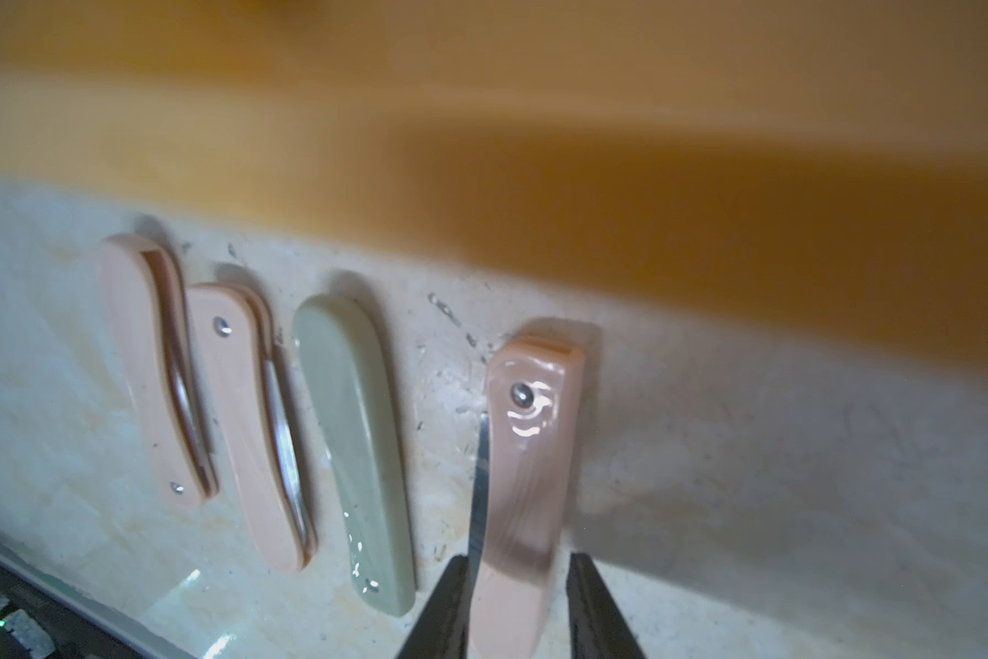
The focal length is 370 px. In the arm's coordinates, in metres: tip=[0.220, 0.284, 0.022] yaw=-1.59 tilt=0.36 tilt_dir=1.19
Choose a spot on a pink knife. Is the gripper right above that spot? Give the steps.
Pink knife: at (526, 470)
Spot straight below the gripper: (524, 556)
Gap right in the image ~ 0.001 m
Gap up in the image ~ 0.027 m
Image right, in the arm's axes = (cos(yaw), sin(yaw)) = (cos(-1.59), sin(-1.59)) = (-0.019, -1.000)
Image up, in the arm's axes = (-sin(yaw), cos(yaw)) = (1.000, -0.019)
Move = gap right * image right + gap up * image up = 0.001 * (-0.019, -1.000) + 0.027 * (1.000, -0.019) = (0.027, -0.002) m
Target = tip + move = (0.220, 0.284) + (0.027, -0.002) = (0.247, 0.282) m
Length of the move = sqrt(0.027**2 + (-0.002)**2) = 0.027 m
Lined up (within 0.02 m)? 0.027 >= 0.02, so no
